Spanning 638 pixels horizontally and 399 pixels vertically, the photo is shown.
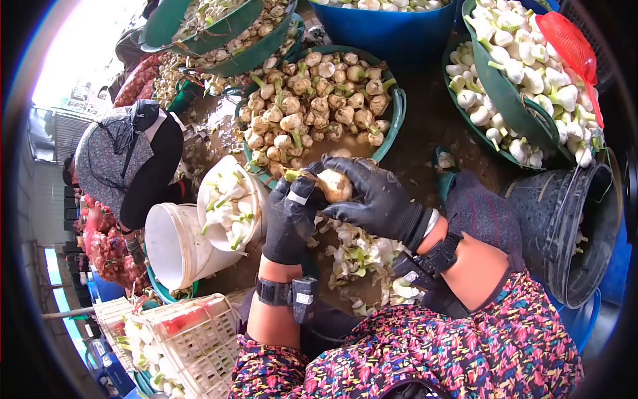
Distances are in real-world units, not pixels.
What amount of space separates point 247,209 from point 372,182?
1.465 ft

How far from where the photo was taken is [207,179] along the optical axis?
0.609 metres

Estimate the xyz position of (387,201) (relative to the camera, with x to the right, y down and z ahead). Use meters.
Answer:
(0.066, 0.004, 0.226)

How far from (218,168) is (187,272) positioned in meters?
0.359

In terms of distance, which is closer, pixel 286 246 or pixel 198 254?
pixel 286 246

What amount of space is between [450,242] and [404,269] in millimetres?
74

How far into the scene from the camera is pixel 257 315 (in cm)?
25.6

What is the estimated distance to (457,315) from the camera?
0.253 m

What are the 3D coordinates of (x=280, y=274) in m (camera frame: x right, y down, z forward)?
(-0.071, 0.107, 0.270)

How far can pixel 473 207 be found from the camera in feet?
0.903

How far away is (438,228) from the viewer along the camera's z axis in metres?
0.217

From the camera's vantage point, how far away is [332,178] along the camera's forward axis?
0.875 feet

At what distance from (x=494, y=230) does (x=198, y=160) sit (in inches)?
49.95

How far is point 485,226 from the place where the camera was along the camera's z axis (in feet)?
0.769

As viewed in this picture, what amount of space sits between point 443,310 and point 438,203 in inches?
17.90

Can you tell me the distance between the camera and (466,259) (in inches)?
7.88

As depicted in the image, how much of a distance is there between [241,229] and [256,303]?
333mm

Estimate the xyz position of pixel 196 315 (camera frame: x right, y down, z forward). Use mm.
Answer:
(-335, 292, 369)

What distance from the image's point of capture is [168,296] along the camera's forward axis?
2.428ft
